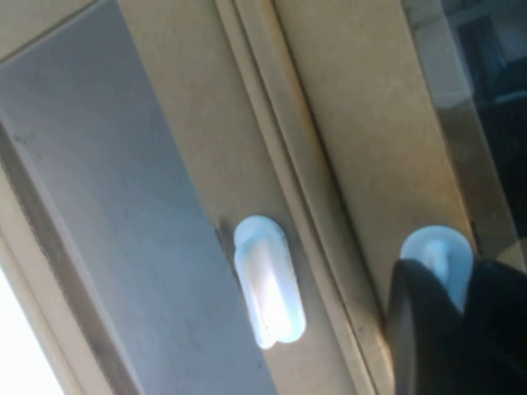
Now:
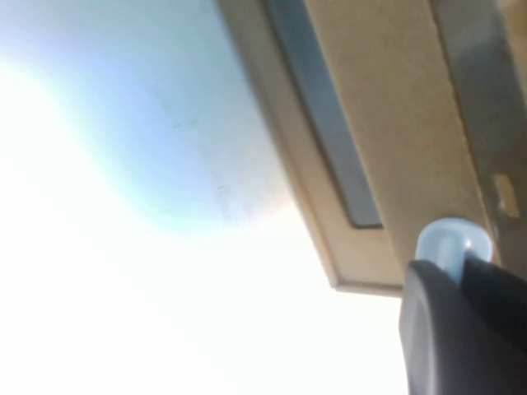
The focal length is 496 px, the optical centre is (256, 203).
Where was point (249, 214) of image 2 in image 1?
out of view
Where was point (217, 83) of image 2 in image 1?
out of view
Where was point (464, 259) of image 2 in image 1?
moved
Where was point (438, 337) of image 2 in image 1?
on the gripper
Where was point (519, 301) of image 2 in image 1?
on the gripper
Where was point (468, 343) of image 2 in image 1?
on the gripper
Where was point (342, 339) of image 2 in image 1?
out of view
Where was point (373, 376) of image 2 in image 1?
out of view
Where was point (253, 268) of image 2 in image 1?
out of view
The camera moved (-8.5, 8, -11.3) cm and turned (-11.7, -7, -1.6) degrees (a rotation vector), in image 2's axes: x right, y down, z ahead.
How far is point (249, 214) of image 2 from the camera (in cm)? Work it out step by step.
Same point in image 1: out of view, so can't triangulate
Depth by eye ≈ 31.4 cm
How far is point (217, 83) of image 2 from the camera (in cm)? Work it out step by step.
Same point in image 1: out of view, so can't triangulate
Depth by eye ≈ 30.2 cm
